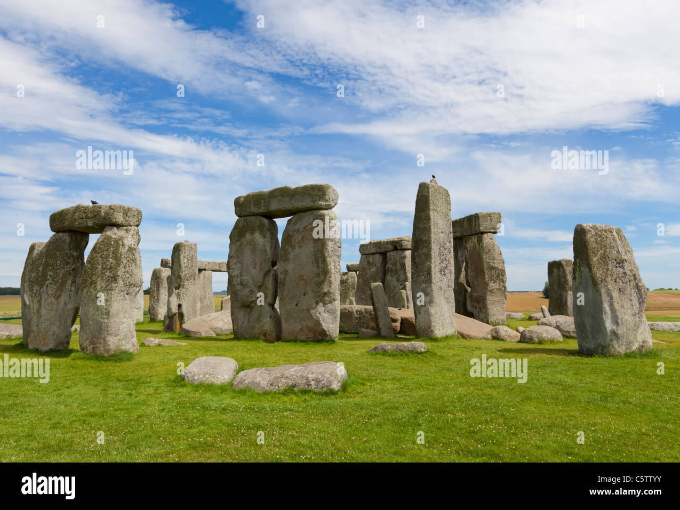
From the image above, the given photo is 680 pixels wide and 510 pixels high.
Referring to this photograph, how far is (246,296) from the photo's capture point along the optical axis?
16.7 meters

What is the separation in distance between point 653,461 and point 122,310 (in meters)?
10.7

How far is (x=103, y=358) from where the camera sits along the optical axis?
11.0m

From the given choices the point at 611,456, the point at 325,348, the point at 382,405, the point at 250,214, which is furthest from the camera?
the point at 250,214

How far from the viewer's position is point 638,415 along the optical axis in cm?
661

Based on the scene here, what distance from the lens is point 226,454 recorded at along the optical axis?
17.6 feet

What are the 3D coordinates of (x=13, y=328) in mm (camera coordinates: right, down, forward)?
(-11789, 2669, 16878)

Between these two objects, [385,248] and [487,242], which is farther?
[385,248]

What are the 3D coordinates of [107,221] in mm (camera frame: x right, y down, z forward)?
(-5730, -834, 11509)

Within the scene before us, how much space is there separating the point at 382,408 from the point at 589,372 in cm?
492

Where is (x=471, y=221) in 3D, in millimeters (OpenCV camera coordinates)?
(6159, -1583, 21779)

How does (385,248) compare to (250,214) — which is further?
(385,248)

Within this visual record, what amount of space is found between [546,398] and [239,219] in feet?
41.6

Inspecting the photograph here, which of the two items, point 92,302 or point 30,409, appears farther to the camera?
point 92,302

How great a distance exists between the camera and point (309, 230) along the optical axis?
50.8 feet

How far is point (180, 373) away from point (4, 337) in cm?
1095

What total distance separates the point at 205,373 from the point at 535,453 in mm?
5693

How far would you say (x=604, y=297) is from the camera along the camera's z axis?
10.6 metres

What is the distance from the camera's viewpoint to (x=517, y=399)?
7406 millimetres

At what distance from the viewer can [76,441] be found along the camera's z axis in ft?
19.3

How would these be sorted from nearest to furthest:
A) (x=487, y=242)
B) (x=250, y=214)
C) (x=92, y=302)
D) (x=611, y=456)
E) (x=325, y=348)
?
1. (x=611, y=456)
2. (x=92, y=302)
3. (x=325, y=348)
4. (x=250, y=214)
5. (x=487, y=242)

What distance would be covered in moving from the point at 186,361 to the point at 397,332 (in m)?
8.98

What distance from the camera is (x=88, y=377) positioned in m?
9.41
